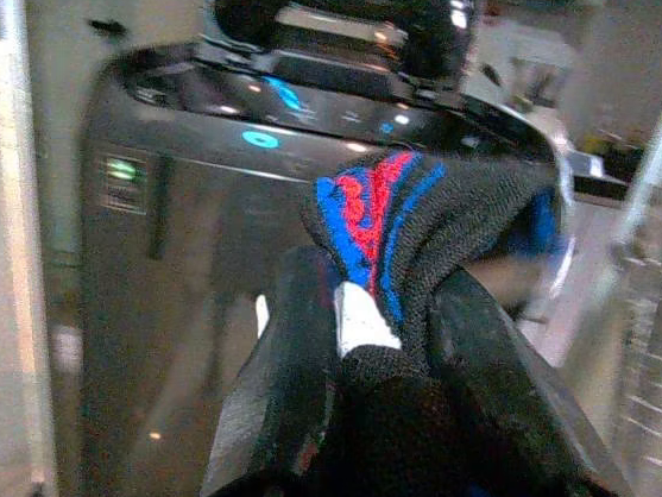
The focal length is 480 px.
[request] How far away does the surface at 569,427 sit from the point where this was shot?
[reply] Its depth is about 6cm.
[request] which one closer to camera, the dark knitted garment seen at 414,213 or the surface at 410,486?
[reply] The surface at 410,486 is nearer.
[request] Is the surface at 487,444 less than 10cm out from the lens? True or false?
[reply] True.
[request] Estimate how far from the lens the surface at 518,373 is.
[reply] 6cm or so.
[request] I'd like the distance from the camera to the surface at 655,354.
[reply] About 35cm.
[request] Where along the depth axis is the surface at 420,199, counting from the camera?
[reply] The camera is 9cm from the surface at 420,199.
